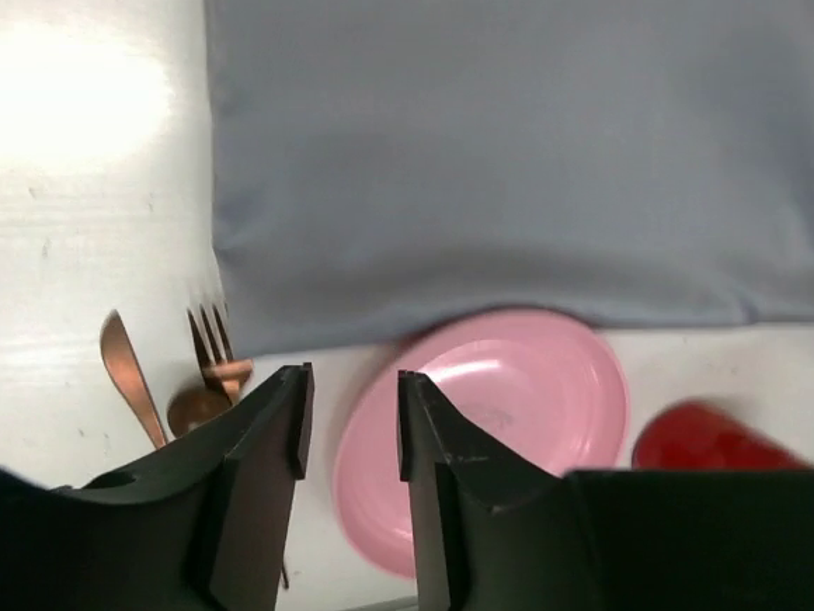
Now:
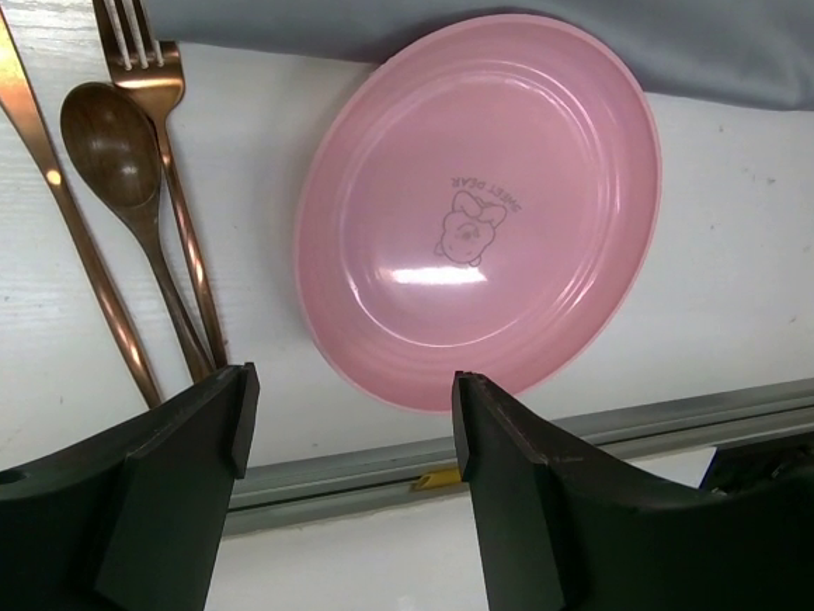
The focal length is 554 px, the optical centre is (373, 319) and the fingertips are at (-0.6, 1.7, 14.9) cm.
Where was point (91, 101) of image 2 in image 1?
[191, 400]
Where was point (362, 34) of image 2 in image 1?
[388, 333]
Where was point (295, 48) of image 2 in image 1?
[337, 347]
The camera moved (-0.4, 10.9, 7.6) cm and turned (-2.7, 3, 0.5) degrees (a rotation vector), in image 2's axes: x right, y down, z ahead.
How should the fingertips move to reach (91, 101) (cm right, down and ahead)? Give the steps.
Match in image 1: (191, 400)
Lens distortion: small
With the camera's turn undone = (191, 400) rotated by (2.7, -3, -0.5) degrees = (160, 376)
Parallax in y = 376 - 101 = 275 px
Pixels from centre = 376 - 319 = 57 px
Depth = (focal length · move down - pixels from centre · move ahead) / parallax = (554 · 10.9 - 57 · 7.6) / 275 = (6038.6 - 433.2) / 275 = 5605.4 / 275 = 20.4 cm
Right of the camera = (x - centre x) · depth / focal length = (91 - 373) · 20.4 / 554 = -10.4 cm
Down from the camera = (y - centre y) · depth / focal length = (101 - 319) · 20.4 / 554 = -8.0 cm
From the fingertips = (right, down, depth) - fingertips = (-10.4, -8.0, 20.4) - (-0.6, 1.7, 14.9) = (-9.8, -9.7, 5.5) cm
Between the fingers? no
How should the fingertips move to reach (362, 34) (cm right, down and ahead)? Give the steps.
Match in image 1: (388, 333)
Lens distortion: small
With the camera's turn undone = (388, 333) rotated by (2.7, -3, -0.5) degrees = (359, 307)
Parallax in y = 307 - 34 = 273 px
Pixels from centre = 307 - 319 = -12 px
Depth = (focal length · move down - pixels from centre · move ahead) / parallax = (554 · 10.9 - (-12) · 7.6) / 273 = (6038.6 - (-91.2)) / 273 = 6129.8 / 273 = 22.5 cm
Right of the camera = (x - centre x) · depth / focal length = (362 - 373) · 22.5 / 554 = -0.4 cm
Down from the camera = (y - centre y) · depth / focal length = (34 - 319) · 22.5 / 554 = -11.6 cm
From the fingertips = (right, down, depth) - fingertips = (-0.4, -11.6, 22.5) - (-0.6, 1.7, 14.9) = (0.2, -13.3, 7.6) cm
Between the fingers? no
